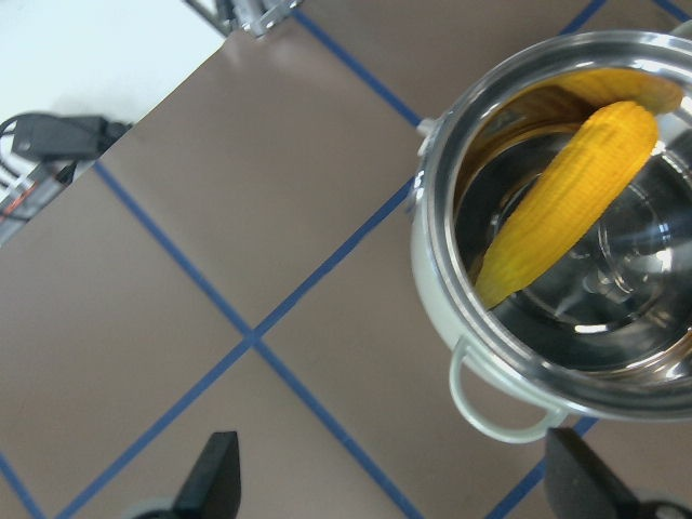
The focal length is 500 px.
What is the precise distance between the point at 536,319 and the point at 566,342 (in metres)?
0.03

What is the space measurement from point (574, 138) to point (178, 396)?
0.37 metres

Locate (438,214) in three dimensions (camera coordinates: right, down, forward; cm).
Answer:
(5.2, -2.6, 29.7)

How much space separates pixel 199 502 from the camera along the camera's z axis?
11.0 cm

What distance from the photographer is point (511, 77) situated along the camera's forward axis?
32.3 cm

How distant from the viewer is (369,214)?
0.44m

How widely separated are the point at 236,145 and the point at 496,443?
0.34 m

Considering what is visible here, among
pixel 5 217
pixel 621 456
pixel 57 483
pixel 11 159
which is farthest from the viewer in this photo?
pixel 11 159

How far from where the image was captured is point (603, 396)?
27.2 cm

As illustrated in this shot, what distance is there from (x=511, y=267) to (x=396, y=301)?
4.65 inches

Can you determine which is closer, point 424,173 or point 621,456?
point 424,173

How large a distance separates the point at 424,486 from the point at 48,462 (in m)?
0.32

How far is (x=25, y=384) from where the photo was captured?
447 millimetres

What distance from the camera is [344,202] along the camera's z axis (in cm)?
44.7

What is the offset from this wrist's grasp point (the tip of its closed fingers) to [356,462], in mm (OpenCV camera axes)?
(-7, 106, 243)

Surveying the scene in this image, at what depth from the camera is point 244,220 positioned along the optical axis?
0.45 metres

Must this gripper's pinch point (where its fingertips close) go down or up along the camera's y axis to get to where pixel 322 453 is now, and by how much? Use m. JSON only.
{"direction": "down", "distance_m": 0.101}

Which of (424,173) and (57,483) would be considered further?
(57,483)

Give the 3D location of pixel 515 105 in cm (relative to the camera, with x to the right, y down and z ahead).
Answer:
(11.4, -10.6, 34.7)

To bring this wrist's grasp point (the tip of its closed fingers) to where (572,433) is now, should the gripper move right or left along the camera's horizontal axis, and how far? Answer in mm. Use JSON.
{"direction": "right", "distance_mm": 50}

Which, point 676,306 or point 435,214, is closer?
point 435,214

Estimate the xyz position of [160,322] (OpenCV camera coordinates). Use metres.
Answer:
(-0.169, 0.057, 0.444)

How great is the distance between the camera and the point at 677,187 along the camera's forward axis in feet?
1.18

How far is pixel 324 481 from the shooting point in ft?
1.32

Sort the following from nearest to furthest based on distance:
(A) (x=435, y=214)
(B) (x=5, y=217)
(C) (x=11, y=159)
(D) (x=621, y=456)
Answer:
(A) (x=435, y=214) → (D) (x=621, y=456) → (B) (x=5, y=217) → (C) (x=11, y=159)

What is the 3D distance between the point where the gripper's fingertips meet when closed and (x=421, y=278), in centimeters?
15.9

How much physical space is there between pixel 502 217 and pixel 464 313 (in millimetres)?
135
